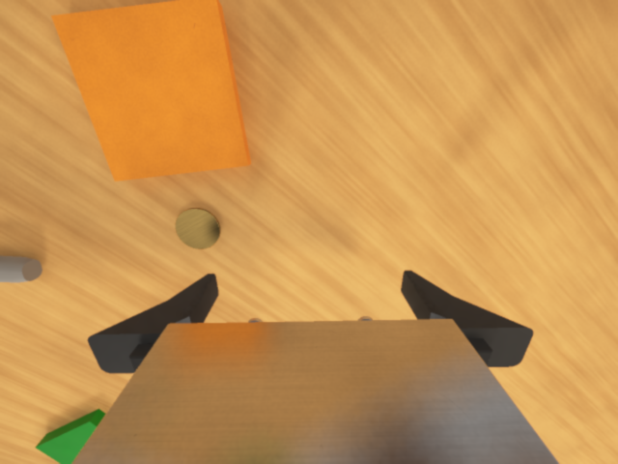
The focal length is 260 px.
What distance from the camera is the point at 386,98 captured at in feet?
0.410

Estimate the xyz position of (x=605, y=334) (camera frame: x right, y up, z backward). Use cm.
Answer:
(21.7, -7.5, -18.7)

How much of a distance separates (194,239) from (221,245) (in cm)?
1.5

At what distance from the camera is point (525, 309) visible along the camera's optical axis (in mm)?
175

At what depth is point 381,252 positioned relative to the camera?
155mm

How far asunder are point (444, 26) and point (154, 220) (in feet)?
0.568

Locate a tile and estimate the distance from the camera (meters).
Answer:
[157,86], 0.112 meters

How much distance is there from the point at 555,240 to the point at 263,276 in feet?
0.595

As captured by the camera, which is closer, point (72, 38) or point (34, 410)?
point (72, 38)

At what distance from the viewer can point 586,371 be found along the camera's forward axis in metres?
0.200

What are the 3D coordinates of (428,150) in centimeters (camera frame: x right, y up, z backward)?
(6.3, 4.3, -13.5)

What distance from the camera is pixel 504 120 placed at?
131 millimetres

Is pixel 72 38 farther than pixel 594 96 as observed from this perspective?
No

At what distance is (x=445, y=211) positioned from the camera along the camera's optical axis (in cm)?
14.7

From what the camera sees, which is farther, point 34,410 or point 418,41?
point 34,410

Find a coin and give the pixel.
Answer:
(198, 228)

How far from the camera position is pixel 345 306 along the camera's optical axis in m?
0.168

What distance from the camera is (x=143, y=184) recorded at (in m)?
0.135

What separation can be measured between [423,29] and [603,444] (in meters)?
0.380
